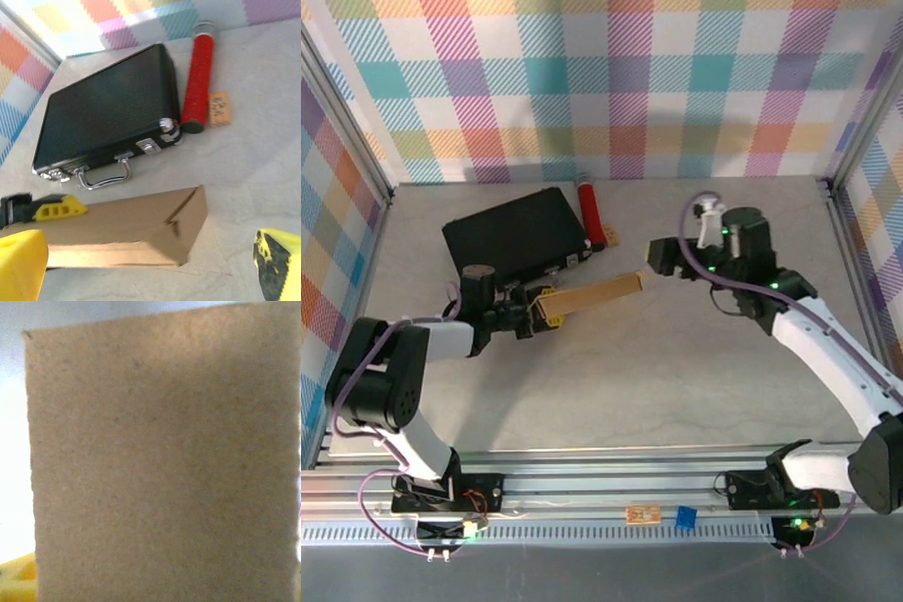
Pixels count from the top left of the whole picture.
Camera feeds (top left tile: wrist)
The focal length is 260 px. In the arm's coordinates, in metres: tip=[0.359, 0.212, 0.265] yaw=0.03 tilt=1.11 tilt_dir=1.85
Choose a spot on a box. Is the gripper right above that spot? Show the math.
Box: at (123, 226)
Going straight down, the gripper lands at: (252, 292)
Offset right in the image ≈ -0.079 m
Offset up in the image ≈ 0.045 m
Image right, in the arm's axes = (cos(yaw), sin(yaw)) = (cos(0.03), sin(0.03)) = (1.000, 0.030)
Image up, in the arm's axes = (-sin(yaw), cos(yaw)) = (-0.030, 1.000)
Move = offset right × image right + offset up × image up = -0.079 × (1.000, 0.030) + 0.045 × (-0.030, 1.000) = (-0.080, 0.043) m
Goal = tip + move = (0.359, 0.212) + (-0.080, 0.043) = (0.279, 0.255) m
Length of the move = √((-0.080)² + 0.043²) = 0.091 m
Lined up (within 0.02 m)? 0.091 ≥ 0.02, so no
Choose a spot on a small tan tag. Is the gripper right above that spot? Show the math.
Small tan tag: at (219, 108)
Going straight down, the gripper lands at: (252, 292)
Offset right in the image ≈ 0.010 m, after correcting for the viewing angle (in raw pixels, the point is left of the landing spot)
Offset up in the image ≈ 0.252 m
Image right, in the arm's axes = (cos(yaw), sin(yaw)) = (cos(0.03), sin(0.03)) = (1.000, 0.030)
Image up, in the arm's axes = (-sin(yaw), cos(yaw)) = (-0.030, 1.000)
Move = offset right × image right + offset up × image up = 0.010 × (1.000, 0.030) + 0.252 × (-0.030, 1.000) = (0.002, 0.252) m
Goal = tip + move = (0.359, 0.212) + (0.002, 0.252) = (0.361, 0.464) m
Length of the move = √(0.002² + 0.252²) = 0.252 m
Lined up (within 0.02 m)? 0.252 ≥ 0.02, so no
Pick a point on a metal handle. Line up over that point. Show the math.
Metal handle: at (105, 182)
Going straight down, the gripper lands at: (252, 292)
Offset right in the image ≈ -0.210 m
Offset up in the image ≈ 0.178 m
Image right, in the arm's axes = (cos(yaw), sin(yaw)) = (cos(0.03), sin(0.03)) = (1.000, 0.030)
Image up, in the arm's axes = (-sin(yaw), cos(yaw)) = (-0.030, 1.000)
Move = offset right × image right + offset up × image up = -0.210 × (1.000, 0.030) + 0.178 × (-0.030, 1.000) = (-0.215, 0.172) m
Goal = tip + move = (0.359, 0.212) + (-0.215, 0.172) = (0.144, 0.384) m
Length of the move = √((-0.215)² + 0.172²) = 0.275 m
Lined up before the move (within 0.02 m)? 0.275 ≥ 0.02, so no
